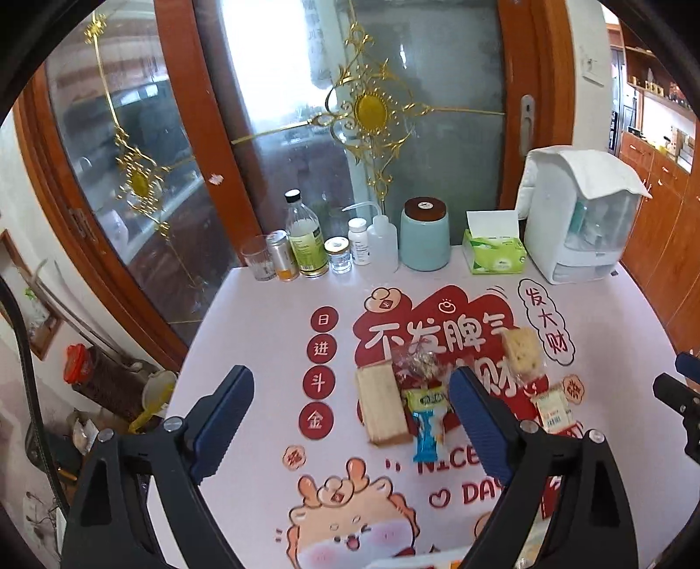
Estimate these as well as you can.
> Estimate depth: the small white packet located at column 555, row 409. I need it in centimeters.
29.0 cm
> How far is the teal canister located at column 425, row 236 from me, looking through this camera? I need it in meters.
0.501 m
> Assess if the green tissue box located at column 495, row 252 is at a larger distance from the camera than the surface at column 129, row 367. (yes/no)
no
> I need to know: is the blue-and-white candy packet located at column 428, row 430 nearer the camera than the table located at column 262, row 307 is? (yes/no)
yes
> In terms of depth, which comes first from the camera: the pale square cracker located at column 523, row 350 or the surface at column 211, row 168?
the pale square cracker located at column 523, row 350
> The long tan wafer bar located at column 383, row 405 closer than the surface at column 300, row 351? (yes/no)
yes
